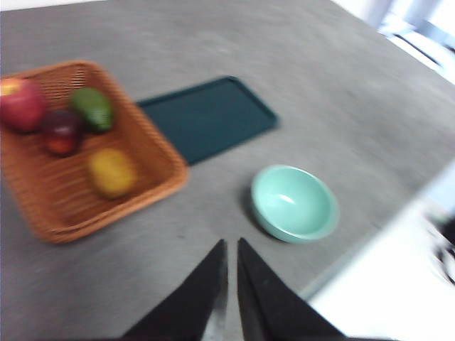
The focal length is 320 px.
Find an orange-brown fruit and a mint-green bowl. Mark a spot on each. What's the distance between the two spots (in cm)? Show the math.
Orange-brown fruit: pixel (111, 172), depth ≈ 42.3 cm
Mint-green bowl: pixel (295, 202), depth ≈ 51.6 cm
Gap in the image plane ≈ 26.3 cm
Depth gap = 51.6 - 42.3 = 9.3 cm
Distance = sqrt(gap in the image plane^2 + depth gap^2) = sqrt(26.3^2 + 9.3^2) = 27.9 cm
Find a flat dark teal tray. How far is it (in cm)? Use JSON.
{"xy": [207, 117], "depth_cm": 60.1}
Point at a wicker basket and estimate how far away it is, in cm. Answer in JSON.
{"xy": [43, 199], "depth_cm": 41.1}
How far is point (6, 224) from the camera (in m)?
0.404
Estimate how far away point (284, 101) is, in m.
0.689
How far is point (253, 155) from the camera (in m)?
0.572
